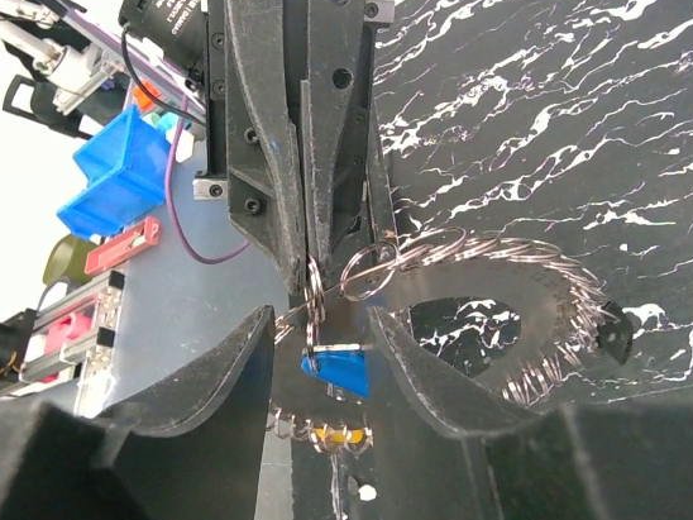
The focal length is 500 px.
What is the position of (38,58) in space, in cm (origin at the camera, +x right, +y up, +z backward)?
(-82.3, 53.7, -126.6)

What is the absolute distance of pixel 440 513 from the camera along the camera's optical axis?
0.200 ft

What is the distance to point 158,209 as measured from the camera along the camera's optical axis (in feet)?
2.92

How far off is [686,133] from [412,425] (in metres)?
0.46

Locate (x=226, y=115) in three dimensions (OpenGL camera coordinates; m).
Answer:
(-0.049, 0.059, -0.199)

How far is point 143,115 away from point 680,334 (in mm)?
1016

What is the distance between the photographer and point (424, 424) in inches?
2.46

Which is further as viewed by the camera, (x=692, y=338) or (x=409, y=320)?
(x=409, y=320)

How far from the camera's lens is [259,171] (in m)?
0.20

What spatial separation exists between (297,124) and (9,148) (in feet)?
9.26

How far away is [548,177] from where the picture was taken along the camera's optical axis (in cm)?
46.7

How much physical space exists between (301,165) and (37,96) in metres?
1.82

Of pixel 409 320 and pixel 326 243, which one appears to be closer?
pixel 326 243

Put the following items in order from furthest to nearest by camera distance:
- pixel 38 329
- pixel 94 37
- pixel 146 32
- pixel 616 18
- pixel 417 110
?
pixel 38 329 → pixel 94 37 → pixel 417 110 → pixel 616 18 → pixel 146 32

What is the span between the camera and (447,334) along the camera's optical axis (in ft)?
1.52

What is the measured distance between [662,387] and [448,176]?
278 millimetres

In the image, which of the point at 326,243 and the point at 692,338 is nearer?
the point at 326,243

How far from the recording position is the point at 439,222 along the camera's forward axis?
519 mm

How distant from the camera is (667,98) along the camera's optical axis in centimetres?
43.2

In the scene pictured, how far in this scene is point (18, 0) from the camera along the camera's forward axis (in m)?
1.10

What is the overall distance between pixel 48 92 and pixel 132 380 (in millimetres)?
1296

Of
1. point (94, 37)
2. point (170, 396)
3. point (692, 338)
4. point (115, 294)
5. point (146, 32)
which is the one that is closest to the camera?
point (170, 396)

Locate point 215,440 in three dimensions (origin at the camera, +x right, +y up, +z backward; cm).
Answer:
(-1.8, -2.5, -6.8)
